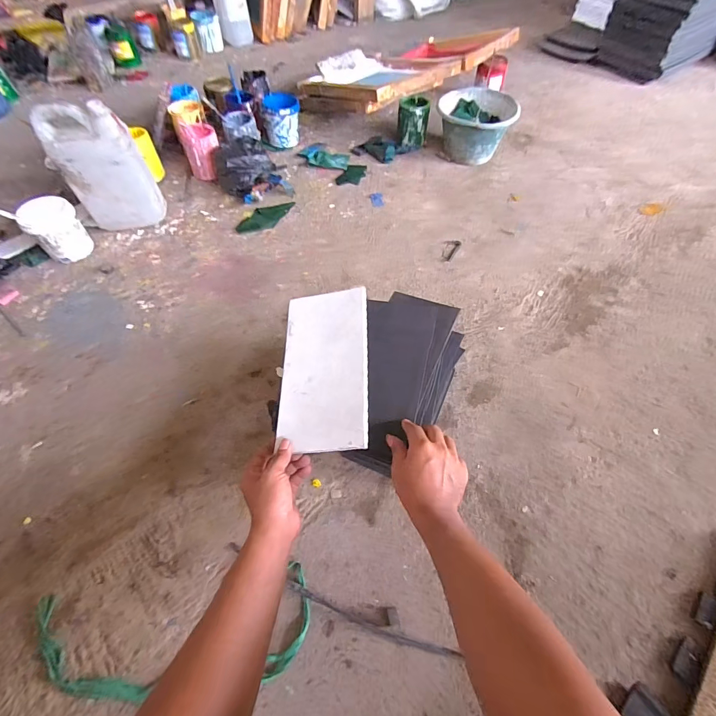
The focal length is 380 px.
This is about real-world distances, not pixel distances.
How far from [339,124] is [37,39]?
135.9 centimetres

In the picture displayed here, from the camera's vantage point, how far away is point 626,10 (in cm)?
137.0

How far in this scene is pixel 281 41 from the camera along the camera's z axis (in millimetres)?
1745

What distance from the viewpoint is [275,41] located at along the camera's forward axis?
5.643ft

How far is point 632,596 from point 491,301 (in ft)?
2.077

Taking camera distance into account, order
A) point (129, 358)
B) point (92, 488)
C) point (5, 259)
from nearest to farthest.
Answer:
point (92, 488), point (129, 358), point (5, 259)

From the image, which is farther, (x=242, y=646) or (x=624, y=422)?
(x=624, y=422)

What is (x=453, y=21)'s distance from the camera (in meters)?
1.817

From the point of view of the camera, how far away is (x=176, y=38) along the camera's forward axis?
5.245ft

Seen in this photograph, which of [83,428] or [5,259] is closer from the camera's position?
[83,428]

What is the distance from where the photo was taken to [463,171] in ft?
4.096

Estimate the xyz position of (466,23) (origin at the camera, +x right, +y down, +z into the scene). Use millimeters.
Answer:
(508, -1567, 1795)

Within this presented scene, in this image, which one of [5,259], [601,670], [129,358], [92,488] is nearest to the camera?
[601,670]

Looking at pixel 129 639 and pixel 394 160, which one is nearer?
pixel 129 639

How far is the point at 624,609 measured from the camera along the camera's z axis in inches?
23.46

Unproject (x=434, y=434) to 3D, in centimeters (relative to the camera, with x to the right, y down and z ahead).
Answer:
(10.5, 10.5, 52.6)

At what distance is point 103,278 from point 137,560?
2.316 feet

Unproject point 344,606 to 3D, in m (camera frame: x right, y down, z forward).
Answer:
(-0.022, 0.396, 0.610)

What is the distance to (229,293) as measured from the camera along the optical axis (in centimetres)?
97.6

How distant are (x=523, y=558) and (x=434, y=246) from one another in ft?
2.517

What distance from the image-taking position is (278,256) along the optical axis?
1033mm

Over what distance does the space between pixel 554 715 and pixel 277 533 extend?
30.8cm

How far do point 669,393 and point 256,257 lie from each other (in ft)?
3.325
